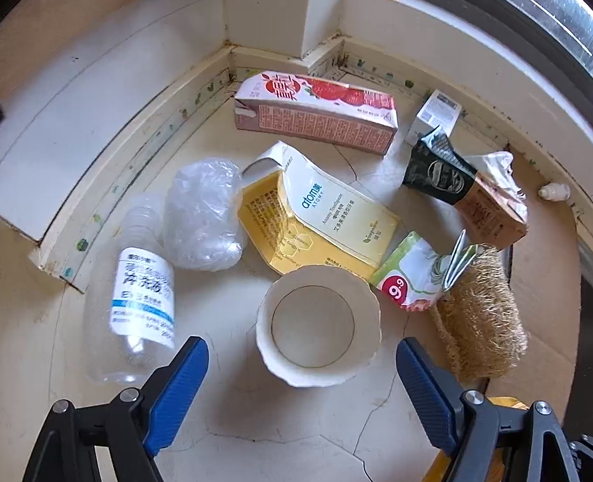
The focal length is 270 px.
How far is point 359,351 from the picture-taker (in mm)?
115

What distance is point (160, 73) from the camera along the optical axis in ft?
0.582

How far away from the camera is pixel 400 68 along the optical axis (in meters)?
0.264

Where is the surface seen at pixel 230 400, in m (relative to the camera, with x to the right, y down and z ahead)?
(-0.041, 0.096, 0.141)

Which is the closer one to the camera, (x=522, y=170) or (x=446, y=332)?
(x=446, y=332)

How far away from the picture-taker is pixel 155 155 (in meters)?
0.208

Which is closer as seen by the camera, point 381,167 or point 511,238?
point 511,238

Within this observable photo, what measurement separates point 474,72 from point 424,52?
2.55 inches

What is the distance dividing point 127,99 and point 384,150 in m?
0.218

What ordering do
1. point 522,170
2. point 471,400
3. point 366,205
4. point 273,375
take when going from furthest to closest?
point 522,170 → point 366,205 → point 273,375 → point 471,400

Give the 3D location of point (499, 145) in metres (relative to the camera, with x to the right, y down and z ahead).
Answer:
(0.266, -0.135, 0.267)

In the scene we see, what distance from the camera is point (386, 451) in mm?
132

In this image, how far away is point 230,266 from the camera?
164 mm

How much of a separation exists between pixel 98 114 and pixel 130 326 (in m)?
0.153

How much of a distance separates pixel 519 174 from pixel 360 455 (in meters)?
0.340

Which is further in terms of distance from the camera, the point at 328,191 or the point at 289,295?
the point at 328,191

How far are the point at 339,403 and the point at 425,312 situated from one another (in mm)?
87

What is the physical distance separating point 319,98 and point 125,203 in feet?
0.584

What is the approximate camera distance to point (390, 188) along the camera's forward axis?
215 millimetres

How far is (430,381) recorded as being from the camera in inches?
2.95

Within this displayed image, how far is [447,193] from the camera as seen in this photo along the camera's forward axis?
190mm

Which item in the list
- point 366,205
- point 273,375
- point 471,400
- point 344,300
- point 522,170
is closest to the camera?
point 471,400

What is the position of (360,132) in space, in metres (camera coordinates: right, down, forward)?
(0.052, -0.091, 0.209)
